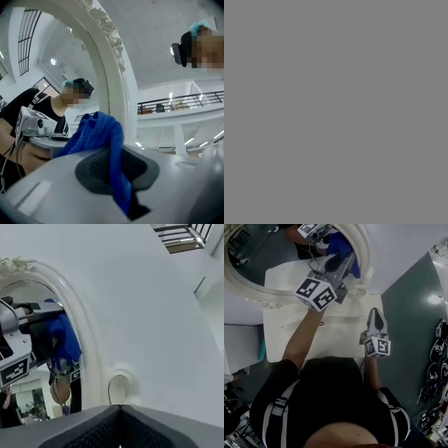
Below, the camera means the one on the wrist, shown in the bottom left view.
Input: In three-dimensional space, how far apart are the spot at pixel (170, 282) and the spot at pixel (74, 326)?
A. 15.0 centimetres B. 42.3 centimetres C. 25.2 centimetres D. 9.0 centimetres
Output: C. 25.2 centimetres
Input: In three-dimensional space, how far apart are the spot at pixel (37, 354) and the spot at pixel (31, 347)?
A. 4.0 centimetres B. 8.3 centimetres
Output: A. 4.0 centimetres
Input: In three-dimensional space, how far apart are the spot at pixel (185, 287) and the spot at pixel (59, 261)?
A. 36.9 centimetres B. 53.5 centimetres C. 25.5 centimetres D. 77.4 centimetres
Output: A. 36.9 centimetres
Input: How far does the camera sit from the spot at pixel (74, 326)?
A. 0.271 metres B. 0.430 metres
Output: A. 0.271 metres
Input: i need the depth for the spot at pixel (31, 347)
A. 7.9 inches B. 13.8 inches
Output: A. 7.9 inches
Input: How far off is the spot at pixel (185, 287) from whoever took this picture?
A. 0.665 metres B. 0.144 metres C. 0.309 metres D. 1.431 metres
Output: C. 0.309 metres
